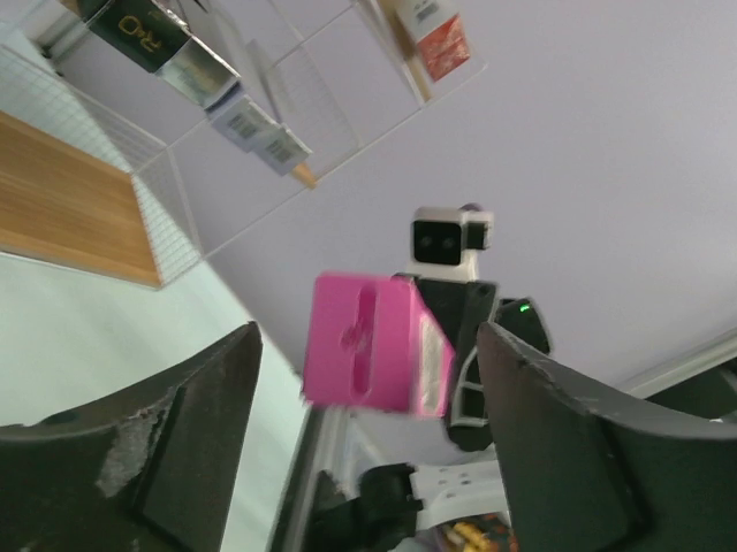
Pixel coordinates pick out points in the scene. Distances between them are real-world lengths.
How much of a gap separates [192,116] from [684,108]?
30.24 inches

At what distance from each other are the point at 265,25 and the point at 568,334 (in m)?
0.718

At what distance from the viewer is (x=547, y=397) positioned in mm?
90

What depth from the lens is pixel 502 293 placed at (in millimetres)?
790

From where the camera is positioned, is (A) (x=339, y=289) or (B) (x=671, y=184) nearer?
(A) (x=339, y=289)

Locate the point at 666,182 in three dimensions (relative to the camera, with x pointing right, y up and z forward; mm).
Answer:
(477, 158, 725)

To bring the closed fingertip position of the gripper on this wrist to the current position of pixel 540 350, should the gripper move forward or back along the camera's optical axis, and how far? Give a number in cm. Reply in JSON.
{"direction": "forward", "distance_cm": 24.1}

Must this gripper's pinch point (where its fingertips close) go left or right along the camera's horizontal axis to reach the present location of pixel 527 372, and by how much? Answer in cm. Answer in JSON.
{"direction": "right", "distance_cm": 3.7}

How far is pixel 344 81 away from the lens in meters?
0.688

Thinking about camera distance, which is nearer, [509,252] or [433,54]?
[433,54]

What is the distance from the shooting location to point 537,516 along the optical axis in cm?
9.7

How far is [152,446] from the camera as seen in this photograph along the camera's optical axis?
0.256 feet

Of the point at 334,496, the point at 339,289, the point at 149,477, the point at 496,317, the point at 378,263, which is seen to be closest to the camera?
the point at 149,477

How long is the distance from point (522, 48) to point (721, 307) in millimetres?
572

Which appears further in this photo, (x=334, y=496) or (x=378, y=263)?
(x=378, y=263)

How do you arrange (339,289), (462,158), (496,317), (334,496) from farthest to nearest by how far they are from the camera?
1. (462,158)
2. (334,496)
3. (496,317)
4. (339,289)

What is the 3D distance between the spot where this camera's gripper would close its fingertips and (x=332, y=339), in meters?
0.037

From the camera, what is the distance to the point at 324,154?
0.715 m

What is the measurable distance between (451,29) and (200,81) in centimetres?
20.6

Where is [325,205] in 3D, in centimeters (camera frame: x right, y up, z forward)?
(-7.9, 12.4, 75.3)

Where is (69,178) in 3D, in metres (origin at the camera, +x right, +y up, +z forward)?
(-0.356, 0.118, 0.523)

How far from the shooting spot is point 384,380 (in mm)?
111

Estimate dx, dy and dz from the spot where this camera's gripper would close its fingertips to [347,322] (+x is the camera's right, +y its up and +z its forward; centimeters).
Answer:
(-0.5, 0.7, -3.5)

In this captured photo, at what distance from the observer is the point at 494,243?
0.766 m

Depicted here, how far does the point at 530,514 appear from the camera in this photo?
0.333 ft

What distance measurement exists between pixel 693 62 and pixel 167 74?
0.744m

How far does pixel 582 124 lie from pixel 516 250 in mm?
220
